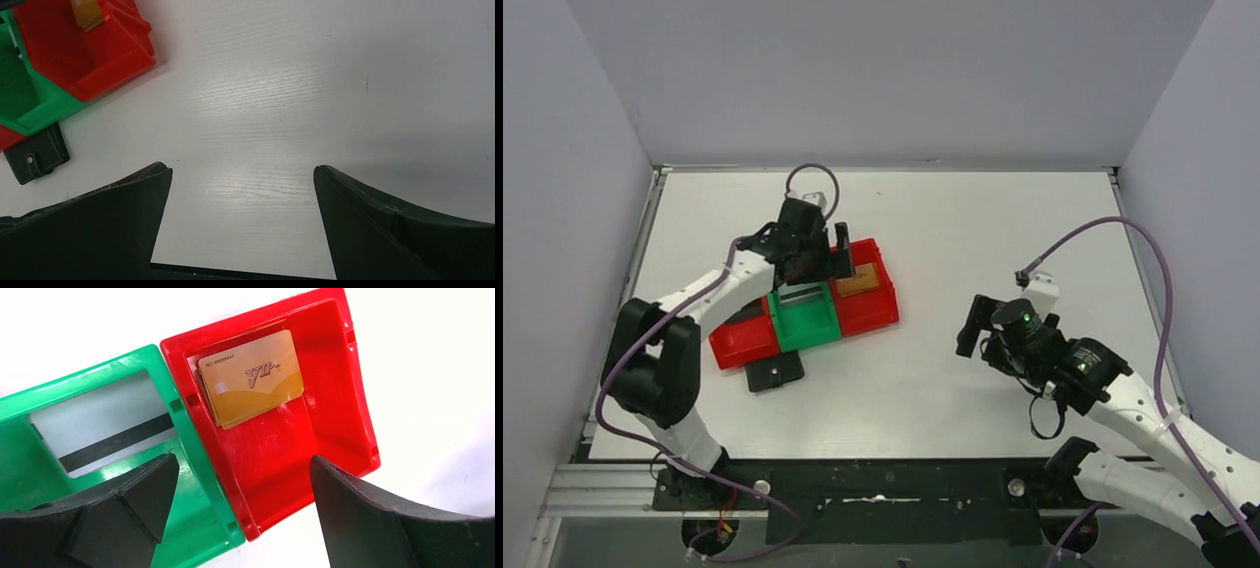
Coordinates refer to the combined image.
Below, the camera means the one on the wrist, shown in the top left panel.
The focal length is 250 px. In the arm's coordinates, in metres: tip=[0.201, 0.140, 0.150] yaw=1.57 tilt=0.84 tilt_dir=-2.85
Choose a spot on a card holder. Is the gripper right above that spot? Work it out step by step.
Card holder: at (36, 154)
Where the gripper would land: (282, 145)
Offset right in the image ≈ -0.369 m
Offset up in the image ≈ -0.027 m
Image right, in the arm's axes = (cos(yaw), sin(yaw)) = (cos(1.57), sin(1.57)) = (0.001, 1.000)
Image up, in the arm's axes = (-sin(yaw), cos(yaw)) = (-1.000, 0.001)
Move = offset right × image right + offset up × image up = -0.369 × (0.001, 1.000) + (-0.027) × (-1.000, 0.001) = (0.027, -0.369) m
Goal = tip + move = (0.201, 0.140) + (0.027, -0.369) = (0.228, -0.229) m
Distance to move = √(0.027² + (-0.369)²) = 0.370 m
Lined up (within 0.02 m)? 0.370 ≥ 0.02, so no
